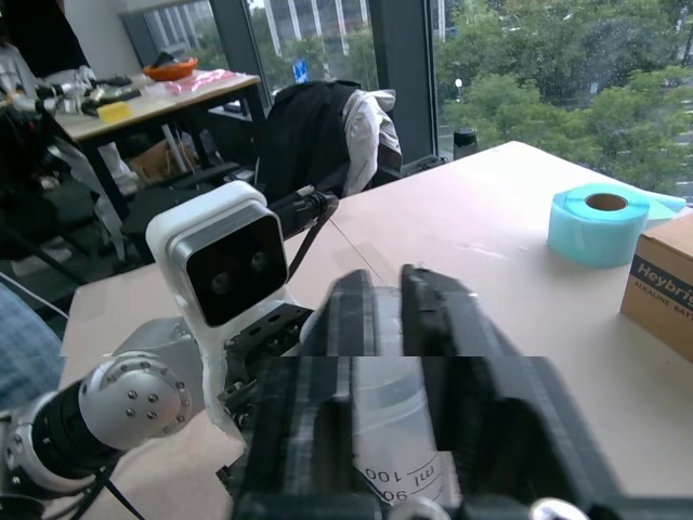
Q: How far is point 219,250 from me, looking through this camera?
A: 0.158 m
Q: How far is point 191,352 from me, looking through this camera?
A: 0.235 m
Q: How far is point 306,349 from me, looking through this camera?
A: 0.078 m
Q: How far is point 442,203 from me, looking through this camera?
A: 0.615 m
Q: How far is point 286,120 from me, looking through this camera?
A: 1.123 m
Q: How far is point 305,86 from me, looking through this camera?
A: 1.120 m
